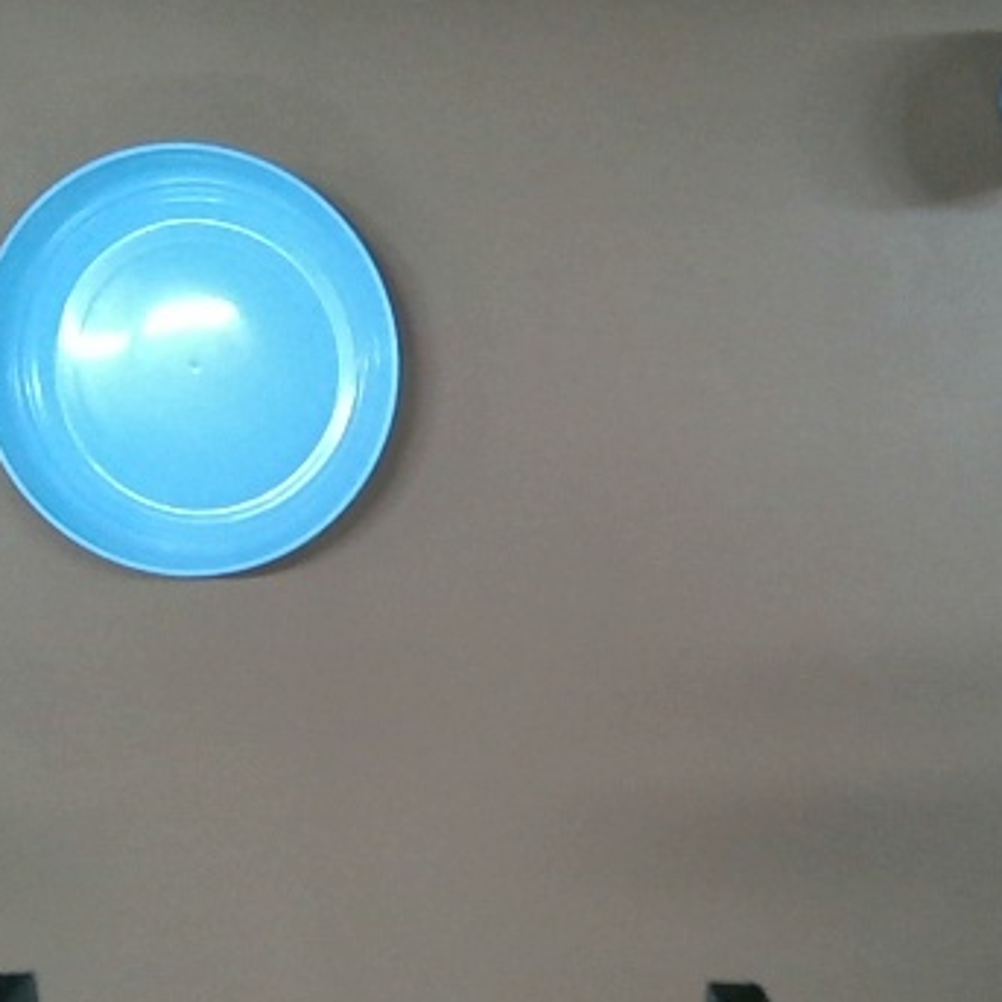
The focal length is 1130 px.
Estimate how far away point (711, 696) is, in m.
0.57
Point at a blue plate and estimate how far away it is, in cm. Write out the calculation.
Location: (188, 331)
Edge pixels: (186, 144), (186, 574)
Size in pixels = 574 - 144 = 430 px
True size ≈ 19.9 cm
Depth = focal length × true size / size in pixels = 1130 × 19.9 / 430 = 52.3 cm
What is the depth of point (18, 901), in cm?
58.4
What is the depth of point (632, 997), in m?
0.59
